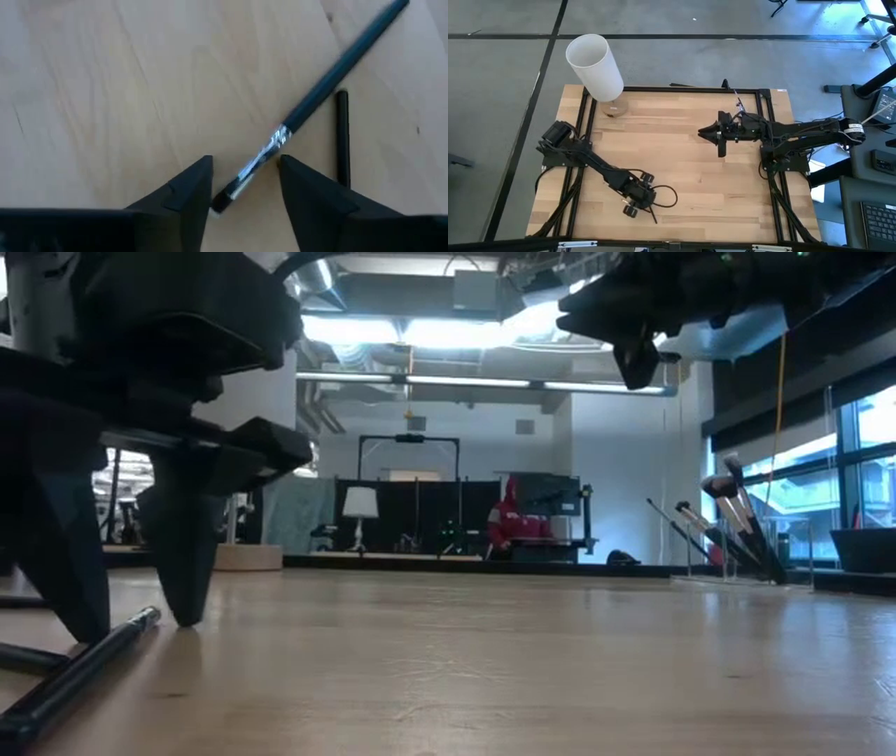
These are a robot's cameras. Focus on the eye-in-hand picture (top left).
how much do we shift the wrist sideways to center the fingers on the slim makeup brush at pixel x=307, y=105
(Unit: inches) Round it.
Right 1 inch
